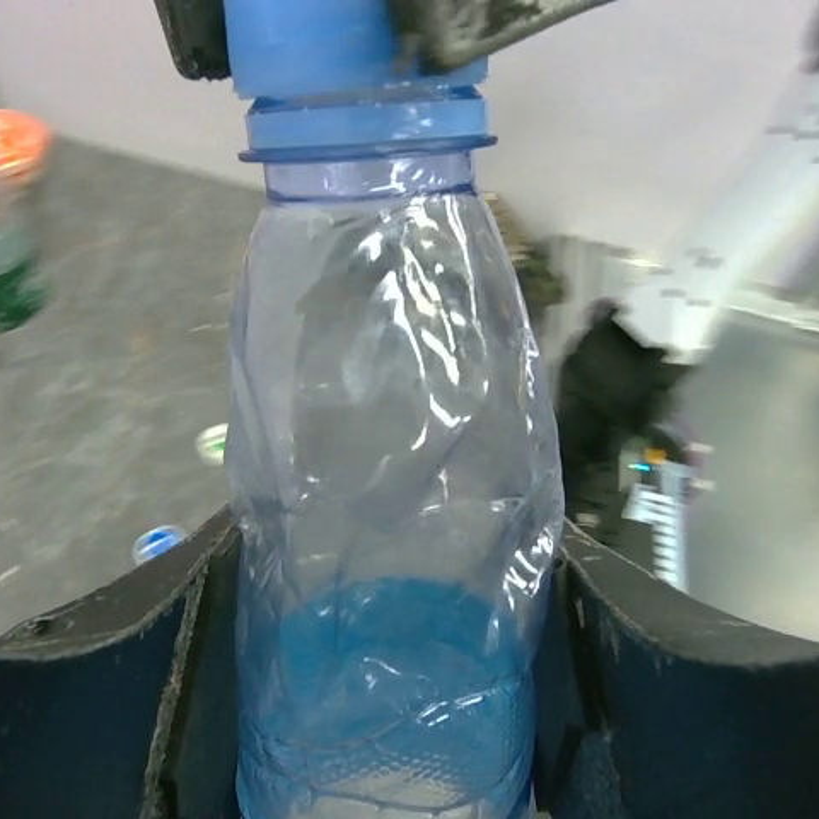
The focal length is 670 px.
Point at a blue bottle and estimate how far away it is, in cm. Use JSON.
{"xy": [394, 461], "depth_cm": 8.1}
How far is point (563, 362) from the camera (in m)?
0.520
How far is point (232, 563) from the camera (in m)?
0.095
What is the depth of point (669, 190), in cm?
72.8
